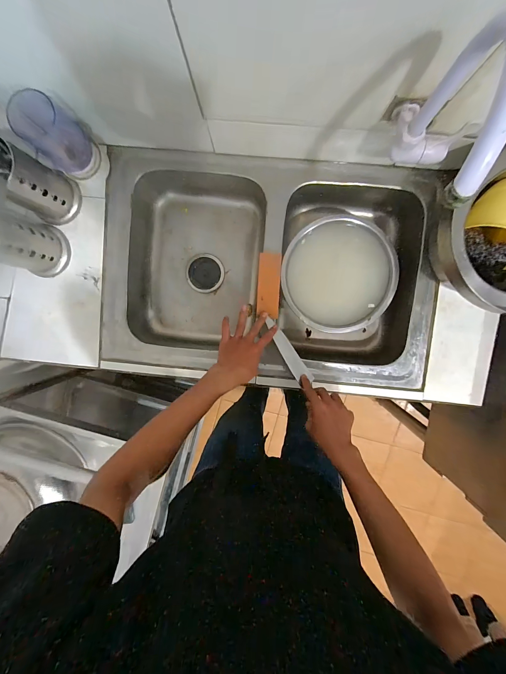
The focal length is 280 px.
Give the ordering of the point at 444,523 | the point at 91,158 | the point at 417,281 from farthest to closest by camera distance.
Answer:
1. the point at 444,523
2. the point at 417,281
3. the point at 91,158

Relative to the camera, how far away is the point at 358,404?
4.953ft

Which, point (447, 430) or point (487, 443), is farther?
point (447, 430)

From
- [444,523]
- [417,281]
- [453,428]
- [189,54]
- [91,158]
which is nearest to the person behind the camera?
[189,54]

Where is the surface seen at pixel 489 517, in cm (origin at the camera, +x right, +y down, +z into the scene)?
(56.0, 42.8, 65.4)

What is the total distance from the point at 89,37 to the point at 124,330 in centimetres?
51.7

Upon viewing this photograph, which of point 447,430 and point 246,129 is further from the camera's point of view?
point 447,430

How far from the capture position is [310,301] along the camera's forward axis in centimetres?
71.8

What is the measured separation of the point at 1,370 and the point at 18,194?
1.479ft

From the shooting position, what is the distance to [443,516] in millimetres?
1495

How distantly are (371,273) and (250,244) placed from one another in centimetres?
32.6

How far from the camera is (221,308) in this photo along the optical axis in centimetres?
78.8

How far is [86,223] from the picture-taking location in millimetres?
636

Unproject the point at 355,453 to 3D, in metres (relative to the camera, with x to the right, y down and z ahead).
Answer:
(0.191, 0.216, 0.512)

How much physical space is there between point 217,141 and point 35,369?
2.561 feet

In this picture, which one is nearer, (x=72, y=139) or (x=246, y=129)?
(x=72, y=139)

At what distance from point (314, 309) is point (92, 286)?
1.789ft

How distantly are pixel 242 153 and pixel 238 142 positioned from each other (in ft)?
0.069

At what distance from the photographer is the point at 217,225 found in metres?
0.765

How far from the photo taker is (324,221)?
65.1 centimetres

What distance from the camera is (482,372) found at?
647 mm

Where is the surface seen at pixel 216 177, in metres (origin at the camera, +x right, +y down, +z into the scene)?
(-0.095, -0.418, 0.723)

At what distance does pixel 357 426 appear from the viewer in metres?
1.522
